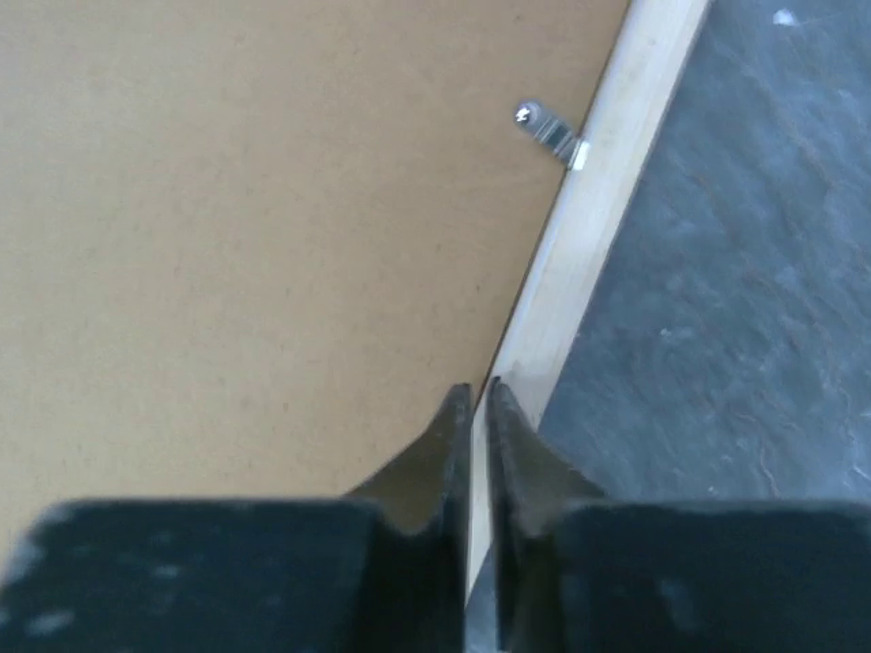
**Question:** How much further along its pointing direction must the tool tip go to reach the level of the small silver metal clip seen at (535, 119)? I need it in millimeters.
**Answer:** 60

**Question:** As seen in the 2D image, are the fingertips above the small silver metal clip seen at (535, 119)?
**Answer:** no

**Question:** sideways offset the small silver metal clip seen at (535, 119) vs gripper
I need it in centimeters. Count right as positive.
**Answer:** 1.4

